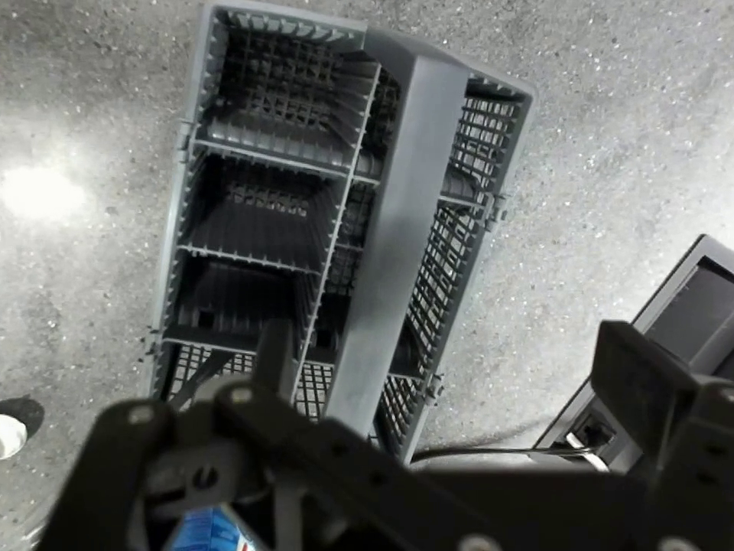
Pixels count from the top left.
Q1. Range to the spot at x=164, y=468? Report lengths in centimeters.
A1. 10.0 centimeters.

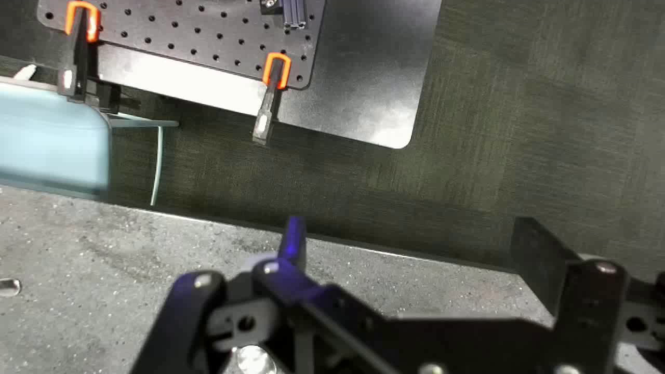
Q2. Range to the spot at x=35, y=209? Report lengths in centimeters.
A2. 45.0 centimeters.

